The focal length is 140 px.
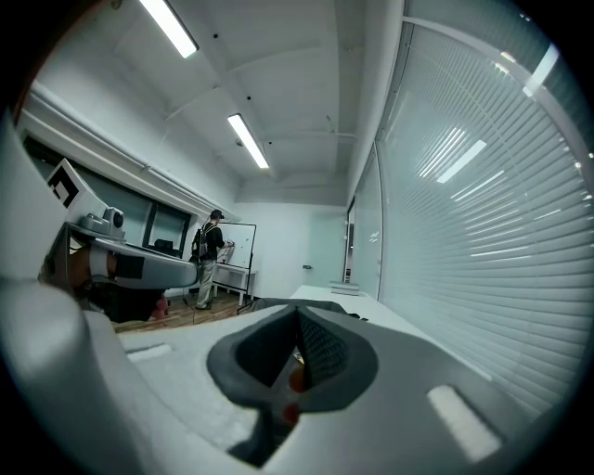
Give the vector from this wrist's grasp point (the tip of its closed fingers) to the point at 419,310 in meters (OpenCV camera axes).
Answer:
(0.540, 0.278, 0.359)

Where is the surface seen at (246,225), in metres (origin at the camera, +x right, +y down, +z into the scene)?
(-1.115, -0.214, 2.848)

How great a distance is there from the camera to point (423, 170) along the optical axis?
0.510m

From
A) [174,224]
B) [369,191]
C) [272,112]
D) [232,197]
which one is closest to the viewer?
[369,191]

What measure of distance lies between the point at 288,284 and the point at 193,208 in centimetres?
272.5

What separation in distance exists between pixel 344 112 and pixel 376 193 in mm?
1823

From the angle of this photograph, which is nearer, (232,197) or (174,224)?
(174,224)

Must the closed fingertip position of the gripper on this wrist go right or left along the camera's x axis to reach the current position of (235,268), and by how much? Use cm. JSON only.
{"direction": "left", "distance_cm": 131.0}

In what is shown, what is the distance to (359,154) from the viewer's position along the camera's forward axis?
191.2 cm

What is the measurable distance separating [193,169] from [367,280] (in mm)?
3619

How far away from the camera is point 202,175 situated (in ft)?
8.730

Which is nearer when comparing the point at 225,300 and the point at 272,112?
the point at 272,112

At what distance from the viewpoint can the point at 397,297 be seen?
67.0 cm

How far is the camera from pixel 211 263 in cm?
208.3

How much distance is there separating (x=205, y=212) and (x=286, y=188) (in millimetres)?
2128

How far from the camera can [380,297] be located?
0.897 meters

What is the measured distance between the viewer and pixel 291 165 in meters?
3.415

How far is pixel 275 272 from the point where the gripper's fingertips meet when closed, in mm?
3275

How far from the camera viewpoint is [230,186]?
3623 millimetres

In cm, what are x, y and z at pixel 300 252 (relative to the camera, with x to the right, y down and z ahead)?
(2.4, 38.9, 321.4)

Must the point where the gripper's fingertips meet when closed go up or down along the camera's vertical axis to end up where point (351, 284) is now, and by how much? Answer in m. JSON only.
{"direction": "down", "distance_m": 0.368}

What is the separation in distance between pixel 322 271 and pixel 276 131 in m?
3.085

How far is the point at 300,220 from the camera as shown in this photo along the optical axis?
3.386 m

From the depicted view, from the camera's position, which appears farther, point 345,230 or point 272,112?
point 345,230

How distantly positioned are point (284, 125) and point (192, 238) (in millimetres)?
3055

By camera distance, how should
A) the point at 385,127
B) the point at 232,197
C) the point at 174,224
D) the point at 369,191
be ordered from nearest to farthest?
the point at 385,127
the point at 369,191
the point at 174,224
the point at 232,197

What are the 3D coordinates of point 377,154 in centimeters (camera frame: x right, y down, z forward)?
(76.0, -79.6, 114.9)
